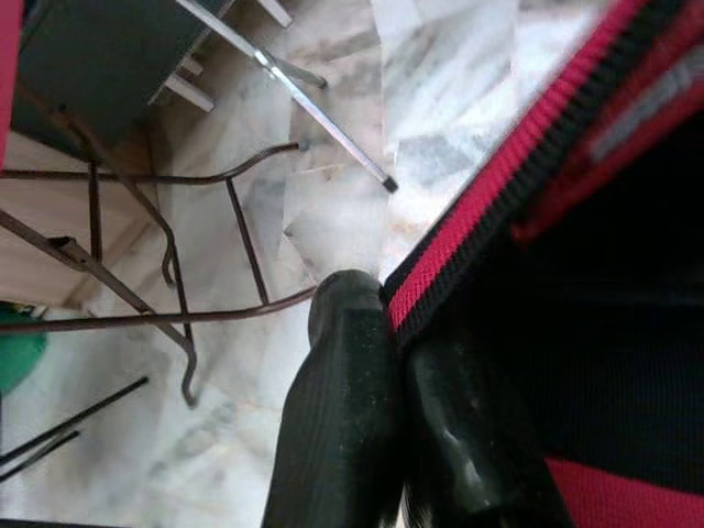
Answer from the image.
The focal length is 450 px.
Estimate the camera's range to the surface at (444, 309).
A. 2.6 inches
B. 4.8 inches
A
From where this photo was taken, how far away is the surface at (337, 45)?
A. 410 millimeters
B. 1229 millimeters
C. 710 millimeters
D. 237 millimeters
B
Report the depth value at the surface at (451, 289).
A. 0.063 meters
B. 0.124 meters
A
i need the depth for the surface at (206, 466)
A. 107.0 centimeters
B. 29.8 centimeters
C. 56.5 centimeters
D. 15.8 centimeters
A
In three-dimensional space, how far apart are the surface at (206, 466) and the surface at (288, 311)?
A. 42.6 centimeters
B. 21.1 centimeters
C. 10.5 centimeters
A
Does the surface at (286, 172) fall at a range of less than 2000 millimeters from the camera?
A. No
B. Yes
B
